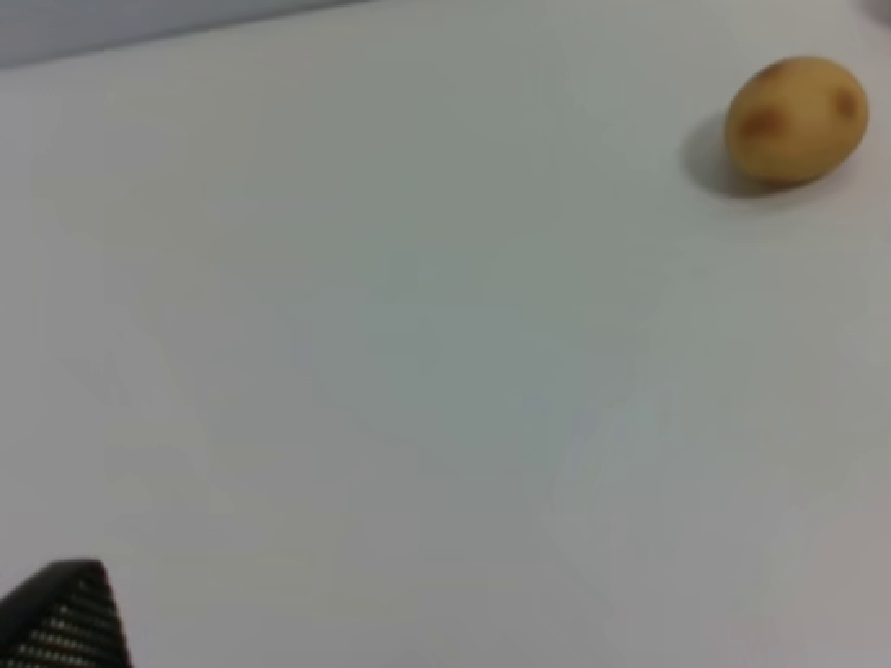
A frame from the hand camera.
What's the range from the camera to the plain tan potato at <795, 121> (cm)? 47.4 cm
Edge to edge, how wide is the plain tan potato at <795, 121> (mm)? 66 mm
